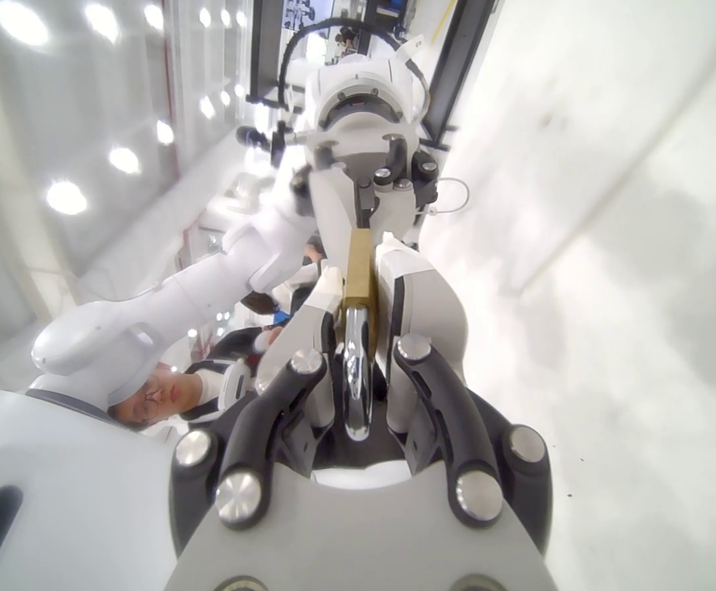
Between the spot at pixel x=126, y=388 and the silver shackle at x=358, y=382, the one that comes first in depth is the silver shackle at x=358, y=382.
Looking through the camera, the spot at pixel x=145, y=77 is about 365.8 centimeters away.
The z-distance from the camera to the spot at pixel x=108, y=578 is 24.5 centimeters.
In camera coordinates, the spot at pixel x=558, y=168 has a depth of 25.0 centimeters.
Measured from the camera, the spot at pixel x=640, y=576 is 14.8 centimeters away.
Comparing the spot at pixel x=481, y=342 with the spot at pixel x=689, y=314, the nearer to the camera is the spot at pixel x=689, y=314.
